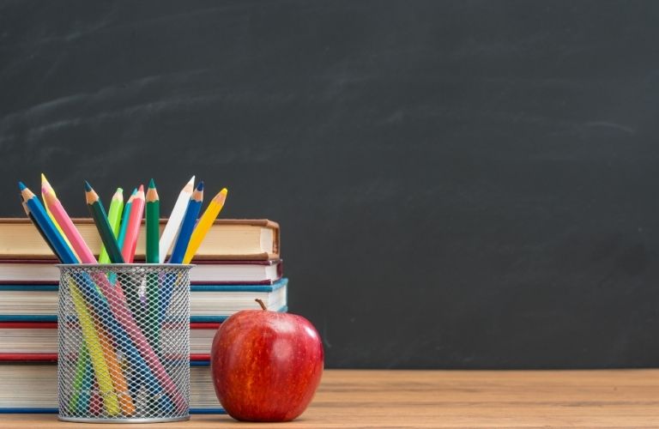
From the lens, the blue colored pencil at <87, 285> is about 96.5 cm away.
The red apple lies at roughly 95.2 cm from the camera.
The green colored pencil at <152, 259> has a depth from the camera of 98.3 cm.
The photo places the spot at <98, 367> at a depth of 96.2 cm.
